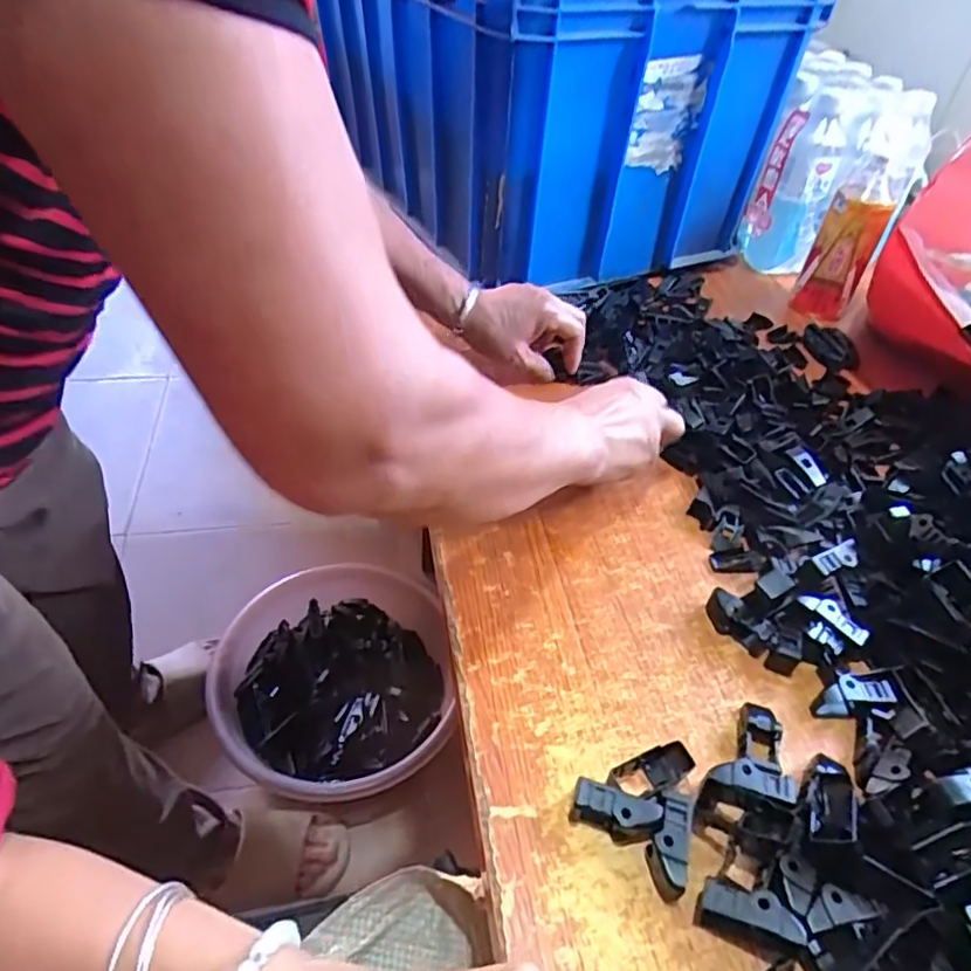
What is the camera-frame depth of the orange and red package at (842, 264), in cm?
76.6
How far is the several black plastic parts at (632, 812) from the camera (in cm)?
38.2
